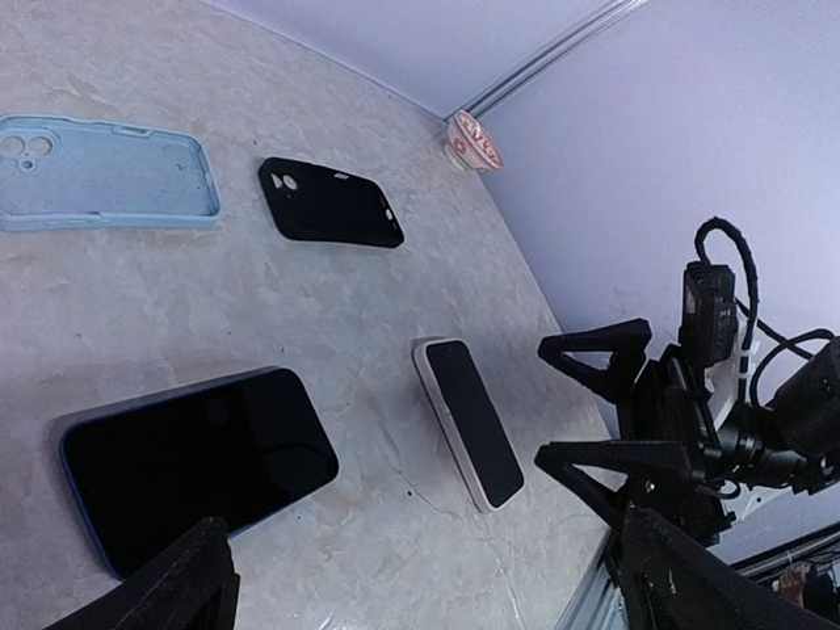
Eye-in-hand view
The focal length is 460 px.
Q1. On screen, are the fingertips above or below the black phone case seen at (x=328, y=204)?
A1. Below.

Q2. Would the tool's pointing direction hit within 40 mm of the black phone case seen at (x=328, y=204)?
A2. No.

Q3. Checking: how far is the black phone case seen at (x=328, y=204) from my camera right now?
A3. 378 mm.

